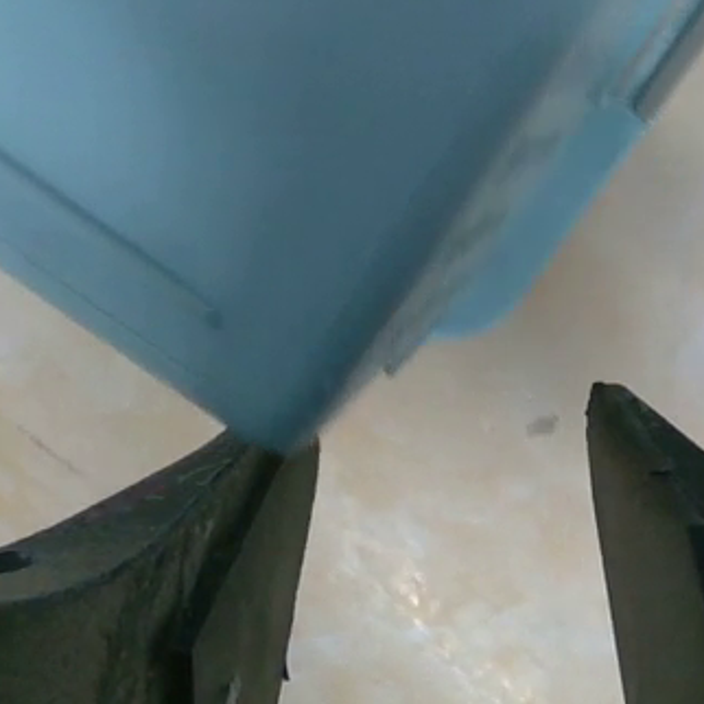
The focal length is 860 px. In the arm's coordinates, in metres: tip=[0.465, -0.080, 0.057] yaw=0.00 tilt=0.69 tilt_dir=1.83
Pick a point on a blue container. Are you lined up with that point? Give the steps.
Blue container: at (267, 47)
Where the gripper would land, going straight down: (495, 342)
Error right in the image ≈ -0.009 m
Error up in the image ≈ 0.056 m
Image right, in the arm's axes = (cos(yaw), sin(yaw)) = (cos(0.00), sin(0.00)) = (1.000, 0.000)
Image up, in the arm's axes = (-sin(yaw), cos(yaw)) = (0.000, 1.000)
Move = error right × image right + error up × image up = -0.009 × (1.000, 0.000) + 0.056 × (0.000, 1.000) = (-0.009, 0.056) m
Target = tip + move = (0.465, -0.080) + (-0.009, 0.056) = (0.456, -0.024) m
Distance to move = √((-0.009)² + 0.056²) = 0.057 m
Lined up (within 0.02 m)? 0.057 ≥ 0.02, so no
